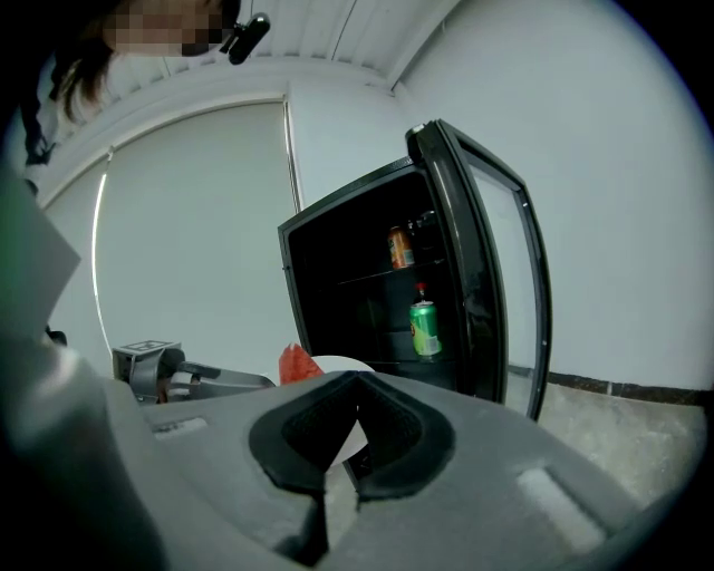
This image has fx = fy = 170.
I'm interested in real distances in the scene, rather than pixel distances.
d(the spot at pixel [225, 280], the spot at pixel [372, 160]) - 109.8 centimeters.
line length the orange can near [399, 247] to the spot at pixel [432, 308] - 17.0 centimeters.
